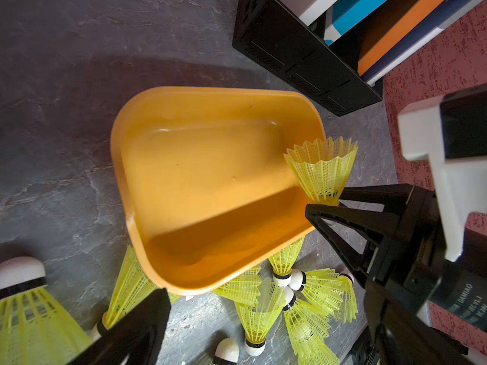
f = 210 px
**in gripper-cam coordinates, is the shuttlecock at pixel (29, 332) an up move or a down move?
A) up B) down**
B) down

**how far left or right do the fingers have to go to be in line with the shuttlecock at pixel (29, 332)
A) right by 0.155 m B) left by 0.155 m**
B) left by 0.155 m

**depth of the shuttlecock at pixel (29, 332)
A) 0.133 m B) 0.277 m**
A) 0.133 m

